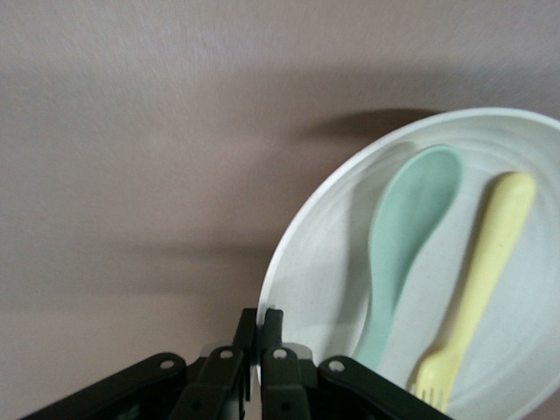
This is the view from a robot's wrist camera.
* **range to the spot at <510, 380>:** 8.6 inches.
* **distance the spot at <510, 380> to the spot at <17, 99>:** 12.9 inches.
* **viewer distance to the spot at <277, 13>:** 5.9 inches.
